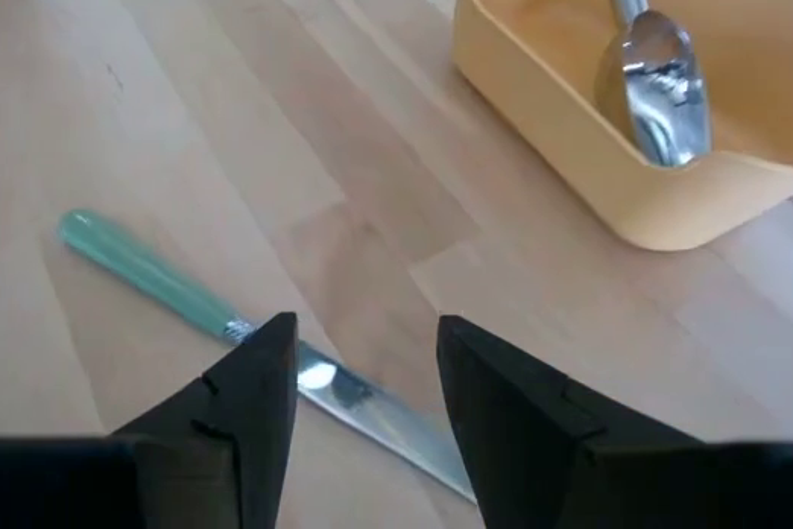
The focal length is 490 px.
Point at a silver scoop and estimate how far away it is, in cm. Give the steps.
Position in the image: (657, 79)
Edges: (597, 80), (700, 68)
Size in pixels = sqrt((700 - 597)^2 + (80 - 68)^2) = 104 px
Real size: about 5.1 cm
Depth = focal length * real size / size in pixels = 490 * 5.1 / 104 = 24.0 cm
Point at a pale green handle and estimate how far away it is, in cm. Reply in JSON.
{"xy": [149, 275], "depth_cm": 21.6}
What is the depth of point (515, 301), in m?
0.223
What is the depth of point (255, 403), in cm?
6.7
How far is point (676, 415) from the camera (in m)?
0.198
